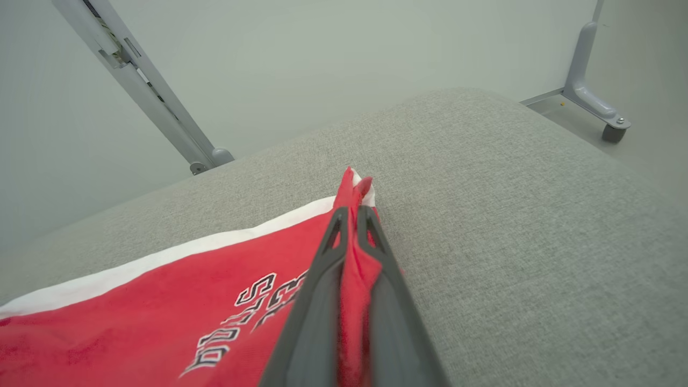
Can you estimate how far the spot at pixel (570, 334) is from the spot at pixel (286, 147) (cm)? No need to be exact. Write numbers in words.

Thirty centimetres

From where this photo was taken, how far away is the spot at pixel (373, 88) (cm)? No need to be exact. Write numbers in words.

Sixty-one centimetres

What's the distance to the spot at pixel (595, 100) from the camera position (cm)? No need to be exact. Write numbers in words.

Sixty-six centimetres

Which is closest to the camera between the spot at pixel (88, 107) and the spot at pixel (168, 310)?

The spot at pixel (168, 310)

